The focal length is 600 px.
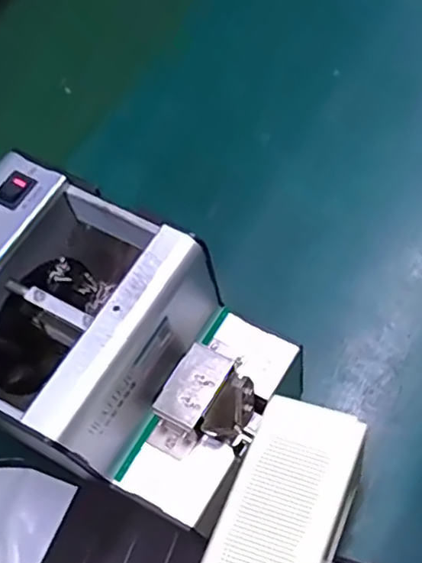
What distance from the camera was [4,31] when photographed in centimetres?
69.2

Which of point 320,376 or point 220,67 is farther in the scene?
point 220,67

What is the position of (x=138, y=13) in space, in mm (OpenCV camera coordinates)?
(-61, -244, 679)

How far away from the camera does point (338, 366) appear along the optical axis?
1.411 feet

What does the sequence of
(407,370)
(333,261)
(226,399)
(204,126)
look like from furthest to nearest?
(204,126)
(333,261)
(407,370)
(226,399)

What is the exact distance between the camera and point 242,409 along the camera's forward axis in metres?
0.339

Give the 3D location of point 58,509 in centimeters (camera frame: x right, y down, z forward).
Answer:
(-9.7, 14.7, 38.4)

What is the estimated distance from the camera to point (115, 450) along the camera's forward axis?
334 mm

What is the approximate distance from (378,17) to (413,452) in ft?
1.359

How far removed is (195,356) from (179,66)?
367 millimetres

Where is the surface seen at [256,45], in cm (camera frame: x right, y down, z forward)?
(4.8, -20.5, 62.1)

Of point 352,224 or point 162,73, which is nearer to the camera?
point 352,224

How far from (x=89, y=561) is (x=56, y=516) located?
0.118 feet

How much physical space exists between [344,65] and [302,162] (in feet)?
0.357

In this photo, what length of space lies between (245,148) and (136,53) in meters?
0.158

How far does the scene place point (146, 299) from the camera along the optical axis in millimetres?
310

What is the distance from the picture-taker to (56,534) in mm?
376

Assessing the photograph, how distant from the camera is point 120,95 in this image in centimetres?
61.8

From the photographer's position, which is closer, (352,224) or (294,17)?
(352,224)

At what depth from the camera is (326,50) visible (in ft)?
1.969

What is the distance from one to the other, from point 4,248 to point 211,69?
1.125 ft

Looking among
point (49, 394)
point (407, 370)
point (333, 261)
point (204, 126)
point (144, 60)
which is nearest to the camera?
point (49, 394)

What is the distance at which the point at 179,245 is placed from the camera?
0.324 meters
